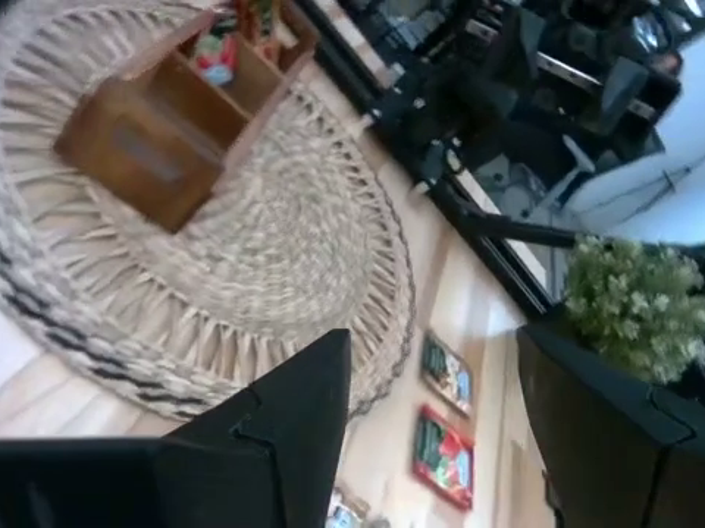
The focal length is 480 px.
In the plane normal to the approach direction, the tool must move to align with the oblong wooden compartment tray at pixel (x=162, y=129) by 5 inches to the left and 2 inches up.
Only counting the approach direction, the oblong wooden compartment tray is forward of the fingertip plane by 6 inches.
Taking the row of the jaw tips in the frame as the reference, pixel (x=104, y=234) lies above it.
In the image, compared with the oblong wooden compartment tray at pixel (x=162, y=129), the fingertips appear lower.
